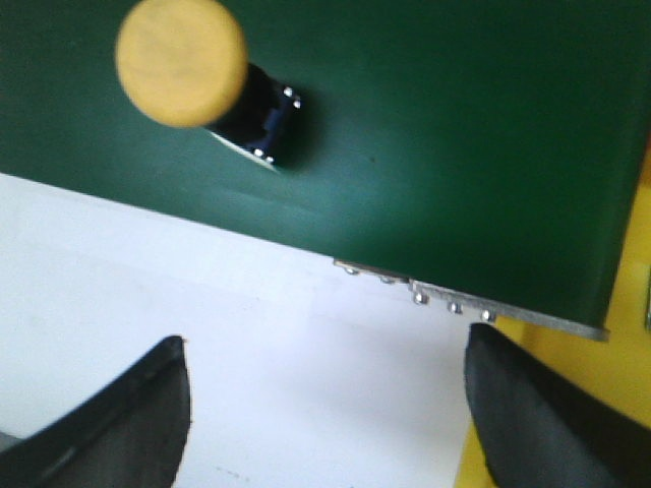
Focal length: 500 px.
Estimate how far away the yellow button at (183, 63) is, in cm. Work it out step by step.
Real span ≈ 3.7 cm
Edges: (116, 63), (247, 63)
Apparent span = 247 - 116 = 131 px
Distance = focal length * real span / apparent span = 500 * 3.7 / 131 = 14.1 cm
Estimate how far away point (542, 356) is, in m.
0.27
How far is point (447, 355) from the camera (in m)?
0.27
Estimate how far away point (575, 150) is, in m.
0.20
